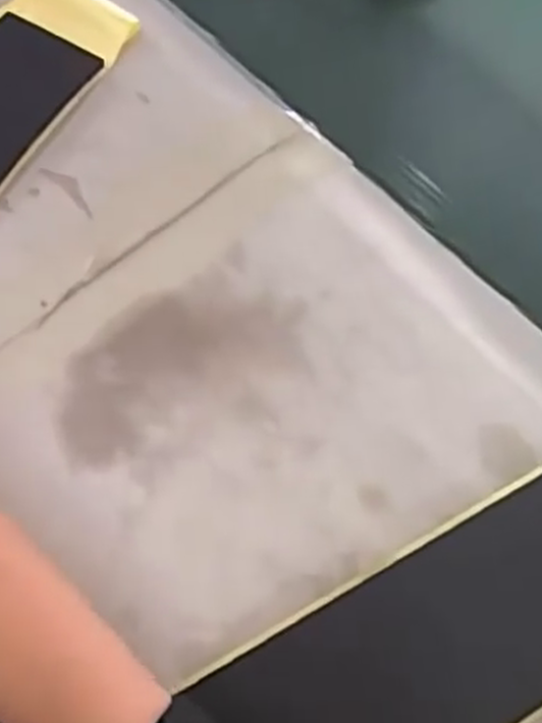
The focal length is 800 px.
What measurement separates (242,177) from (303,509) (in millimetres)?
226

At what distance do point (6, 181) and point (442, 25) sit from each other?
1.257 ft

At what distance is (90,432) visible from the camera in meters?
0.482

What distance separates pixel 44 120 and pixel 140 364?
206mm

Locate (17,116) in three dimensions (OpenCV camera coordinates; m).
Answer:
(-0.187, -0.180, 0.554)

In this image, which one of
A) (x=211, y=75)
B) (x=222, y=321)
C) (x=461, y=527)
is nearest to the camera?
(x=461, y=527)

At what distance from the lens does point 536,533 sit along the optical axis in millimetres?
469

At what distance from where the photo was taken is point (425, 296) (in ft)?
1.708

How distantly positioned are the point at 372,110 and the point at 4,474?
436 mm

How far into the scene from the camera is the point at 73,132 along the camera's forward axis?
54.7 centimetres

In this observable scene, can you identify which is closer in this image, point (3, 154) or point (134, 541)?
point (134, 541)

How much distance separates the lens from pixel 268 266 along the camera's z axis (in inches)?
20.69

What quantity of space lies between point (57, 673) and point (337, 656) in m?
0.151

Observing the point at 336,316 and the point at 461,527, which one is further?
the point at 336,316

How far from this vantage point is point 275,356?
1.660ft

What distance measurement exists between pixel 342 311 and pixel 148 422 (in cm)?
14.2

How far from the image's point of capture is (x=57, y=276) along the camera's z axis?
511 millimetres

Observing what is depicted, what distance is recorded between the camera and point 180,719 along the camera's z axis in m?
0.361

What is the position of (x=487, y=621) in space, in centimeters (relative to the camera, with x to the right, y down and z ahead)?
(10.8, 13.0, 44.4)

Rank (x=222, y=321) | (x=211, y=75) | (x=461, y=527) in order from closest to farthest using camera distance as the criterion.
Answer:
(x=461, y=527), (x=222, y=321), (x=211, y=75)

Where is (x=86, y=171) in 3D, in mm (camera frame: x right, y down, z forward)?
(-130, -134, 537)

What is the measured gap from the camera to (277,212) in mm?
541

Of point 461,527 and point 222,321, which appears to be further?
point 222,321
